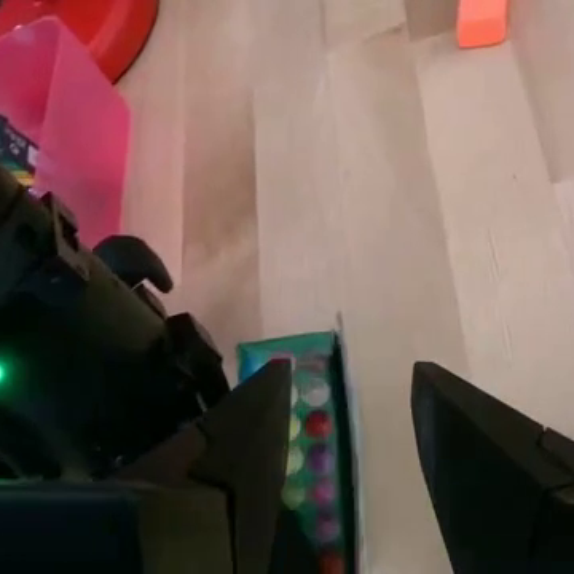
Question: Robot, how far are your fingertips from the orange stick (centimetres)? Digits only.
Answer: 21.8

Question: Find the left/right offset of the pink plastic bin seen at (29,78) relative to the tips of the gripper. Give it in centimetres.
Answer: 18.2 to the left

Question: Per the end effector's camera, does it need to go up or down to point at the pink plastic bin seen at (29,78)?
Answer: up

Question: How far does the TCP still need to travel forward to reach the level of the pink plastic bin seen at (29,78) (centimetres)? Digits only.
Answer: 25.0

